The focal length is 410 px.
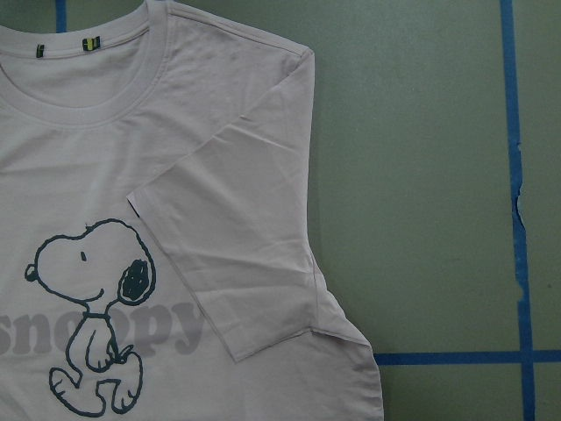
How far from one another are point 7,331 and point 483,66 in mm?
482

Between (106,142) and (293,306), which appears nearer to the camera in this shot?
(293,306)

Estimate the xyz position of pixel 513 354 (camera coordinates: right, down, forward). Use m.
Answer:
(0.190, 0.120, 0.332)

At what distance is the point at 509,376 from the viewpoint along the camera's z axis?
0.331m

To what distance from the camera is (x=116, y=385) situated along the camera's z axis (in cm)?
35.6

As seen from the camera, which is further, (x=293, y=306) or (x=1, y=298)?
(x=1, y=298)

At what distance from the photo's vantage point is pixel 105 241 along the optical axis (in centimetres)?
36.4

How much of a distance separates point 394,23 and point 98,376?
1.330 feet

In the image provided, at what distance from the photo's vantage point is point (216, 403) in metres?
0.348

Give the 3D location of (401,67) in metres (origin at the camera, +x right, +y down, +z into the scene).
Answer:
(0.104, -0.123, 0.352)

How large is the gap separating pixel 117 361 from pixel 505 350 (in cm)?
33.0

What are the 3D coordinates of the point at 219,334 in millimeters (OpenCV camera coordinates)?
(-54, 108, 350)

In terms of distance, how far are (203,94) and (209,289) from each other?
0.174 meters

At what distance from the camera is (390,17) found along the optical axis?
355 mm

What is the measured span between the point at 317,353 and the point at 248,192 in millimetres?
149

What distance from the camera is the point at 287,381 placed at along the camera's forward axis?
1.131 ft

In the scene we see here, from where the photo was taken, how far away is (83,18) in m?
0.377

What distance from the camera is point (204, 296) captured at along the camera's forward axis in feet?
1.157

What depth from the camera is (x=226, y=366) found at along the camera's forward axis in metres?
0.349

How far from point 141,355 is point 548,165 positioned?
38.3 cm
